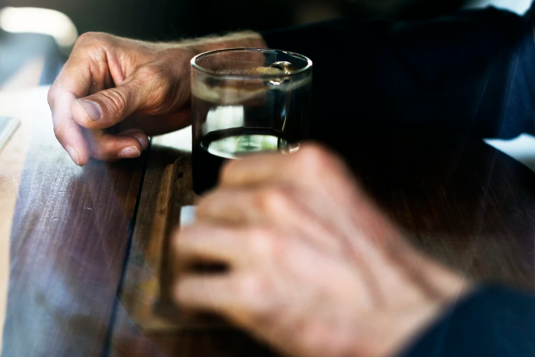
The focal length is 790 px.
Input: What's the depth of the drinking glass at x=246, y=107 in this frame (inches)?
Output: I'd say 19.9 inches.
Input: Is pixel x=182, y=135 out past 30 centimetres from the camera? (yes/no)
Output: Yes.
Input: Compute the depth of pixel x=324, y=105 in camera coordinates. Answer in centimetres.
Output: About 70.1 centimetres.
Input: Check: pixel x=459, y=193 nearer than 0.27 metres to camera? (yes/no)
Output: No.
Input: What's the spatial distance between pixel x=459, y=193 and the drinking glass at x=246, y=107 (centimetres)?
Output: approx 16.1 centimetres
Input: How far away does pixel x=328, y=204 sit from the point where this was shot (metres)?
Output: The camera is 0.432 metres from pixel x=328, y=204.
